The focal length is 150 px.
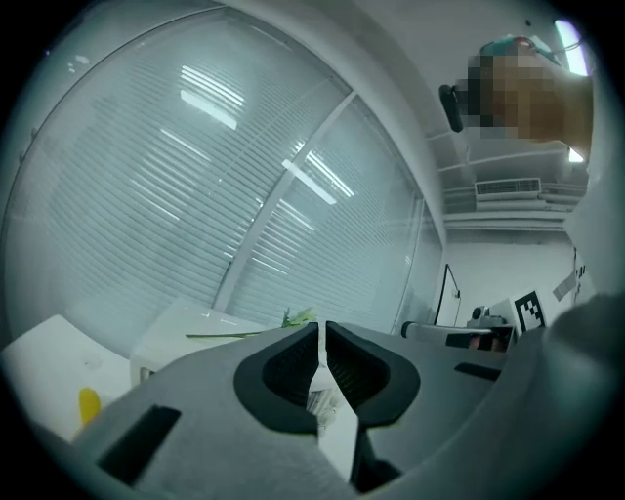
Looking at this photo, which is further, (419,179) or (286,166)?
(419,179)

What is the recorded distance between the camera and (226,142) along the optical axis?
360 mm

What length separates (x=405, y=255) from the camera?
100.2 centimetres

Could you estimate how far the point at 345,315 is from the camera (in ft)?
2.178

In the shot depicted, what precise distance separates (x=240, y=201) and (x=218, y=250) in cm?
16.0

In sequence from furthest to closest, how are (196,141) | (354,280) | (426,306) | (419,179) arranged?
(426,306), (419,179), (354,280), (196,141)

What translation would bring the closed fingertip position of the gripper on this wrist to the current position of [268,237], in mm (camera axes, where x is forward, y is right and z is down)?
(353, -163, -90)

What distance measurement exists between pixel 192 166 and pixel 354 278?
757mm

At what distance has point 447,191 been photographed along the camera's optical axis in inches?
72.23

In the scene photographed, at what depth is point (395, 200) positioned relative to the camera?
91.3 cm

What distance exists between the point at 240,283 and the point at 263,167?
14.98 inches

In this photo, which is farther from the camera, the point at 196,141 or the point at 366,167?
the point at 366,167

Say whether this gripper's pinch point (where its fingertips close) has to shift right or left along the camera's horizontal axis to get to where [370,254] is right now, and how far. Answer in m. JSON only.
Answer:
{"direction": "right", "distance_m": 0.283}

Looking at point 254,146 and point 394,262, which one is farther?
point 394,262

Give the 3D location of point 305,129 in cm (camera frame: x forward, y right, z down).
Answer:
(51.0, -4.4, -49.5)

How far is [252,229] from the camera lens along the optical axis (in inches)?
16.71

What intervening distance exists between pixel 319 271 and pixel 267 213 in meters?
0.297

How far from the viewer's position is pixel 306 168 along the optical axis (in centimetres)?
52.6

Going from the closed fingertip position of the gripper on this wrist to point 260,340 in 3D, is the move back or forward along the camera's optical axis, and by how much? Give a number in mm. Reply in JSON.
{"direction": "back", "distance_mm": 35}

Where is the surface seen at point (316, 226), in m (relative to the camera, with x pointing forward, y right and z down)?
(0.565, 0.004, -0.089)

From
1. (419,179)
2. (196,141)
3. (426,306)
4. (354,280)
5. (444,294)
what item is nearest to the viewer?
(196,141)

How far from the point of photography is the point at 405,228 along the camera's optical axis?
999 mm

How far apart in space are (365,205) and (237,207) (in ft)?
1.961

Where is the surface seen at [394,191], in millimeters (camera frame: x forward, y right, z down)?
(902, 534, -391)

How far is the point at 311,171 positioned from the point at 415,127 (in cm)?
171.3

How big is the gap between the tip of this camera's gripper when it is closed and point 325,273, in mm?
488

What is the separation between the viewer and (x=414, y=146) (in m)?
1.118
